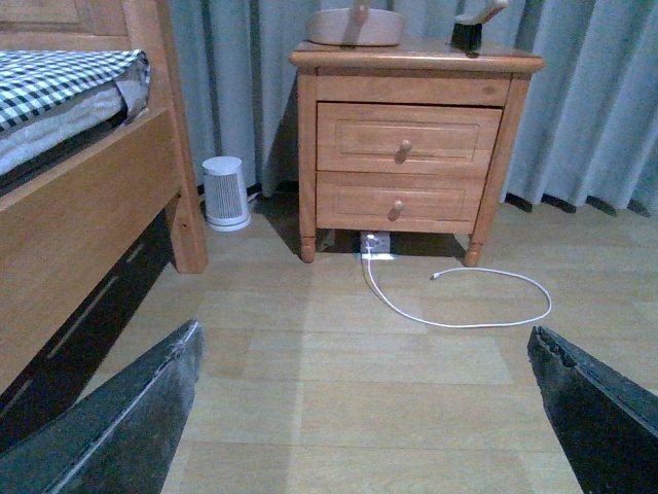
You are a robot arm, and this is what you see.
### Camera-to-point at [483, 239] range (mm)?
approx. 1001 mm

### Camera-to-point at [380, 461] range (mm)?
approx. 614 mm

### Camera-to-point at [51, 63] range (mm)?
approx. 601 mm

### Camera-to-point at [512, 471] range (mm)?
approx. 603 mm

